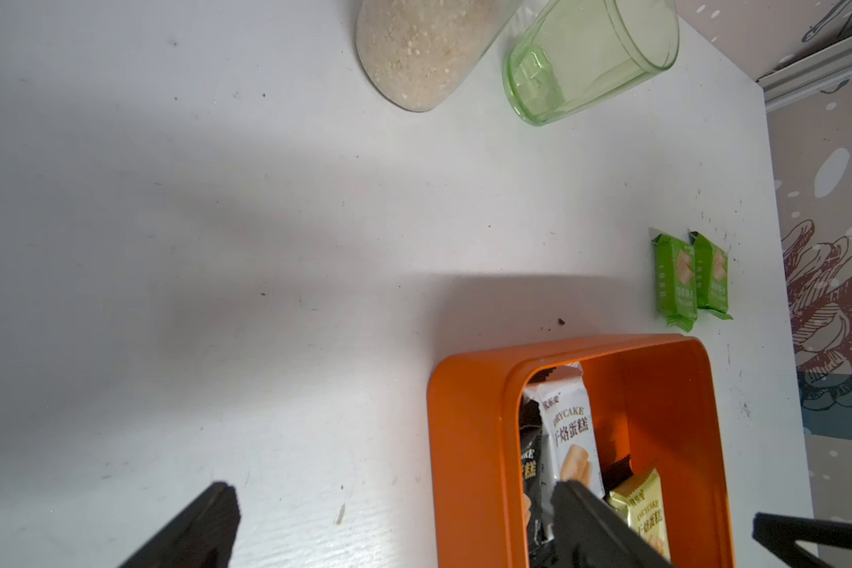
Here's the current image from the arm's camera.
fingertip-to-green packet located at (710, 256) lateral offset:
Right 31.7 centimetres
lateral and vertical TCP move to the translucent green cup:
Right 10.6 centimetres and up 11.9 centimetres
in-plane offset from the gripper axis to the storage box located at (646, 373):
Right 18.5 centimetres and down 7.2 centimetres
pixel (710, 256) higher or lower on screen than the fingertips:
Higher
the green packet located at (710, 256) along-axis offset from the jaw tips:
26.5 centimetres
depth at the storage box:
25.4 centimetres
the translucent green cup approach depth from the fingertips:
16.2 centimetres
